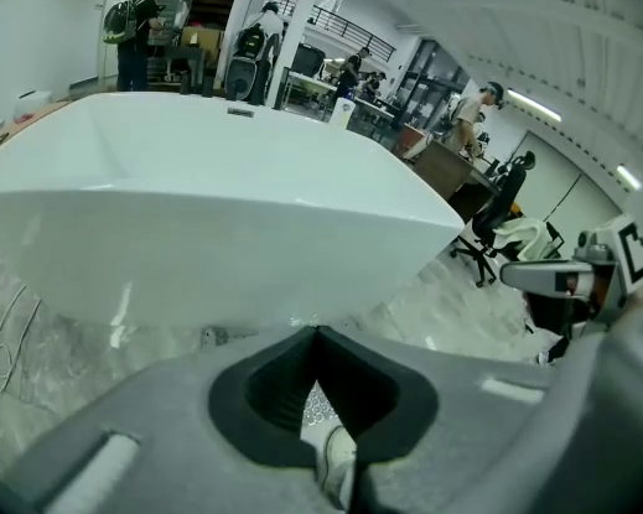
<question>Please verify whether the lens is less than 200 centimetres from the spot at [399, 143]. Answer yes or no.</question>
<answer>no</answer>
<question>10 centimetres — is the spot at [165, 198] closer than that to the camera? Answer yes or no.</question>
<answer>no</answer>
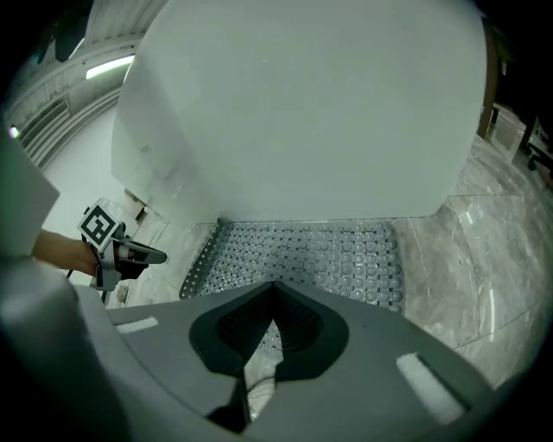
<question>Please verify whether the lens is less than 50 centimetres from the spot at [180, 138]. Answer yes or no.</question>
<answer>yes</answer>
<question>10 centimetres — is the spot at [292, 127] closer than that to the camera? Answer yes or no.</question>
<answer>no</answer>
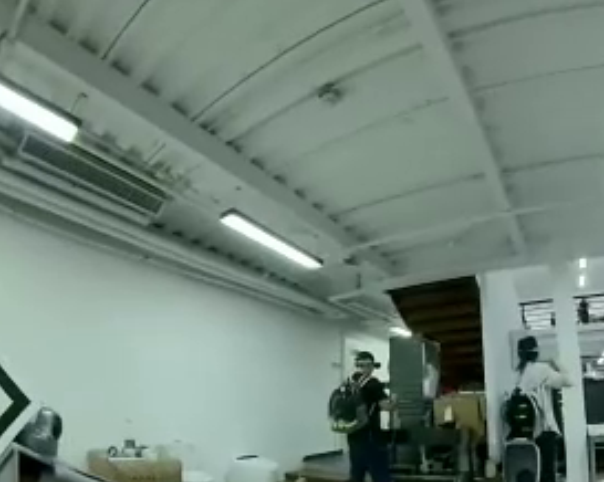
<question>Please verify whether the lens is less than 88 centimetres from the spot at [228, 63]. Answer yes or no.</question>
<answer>no</answer>
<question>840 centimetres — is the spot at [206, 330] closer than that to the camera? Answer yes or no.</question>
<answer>yes</answer>
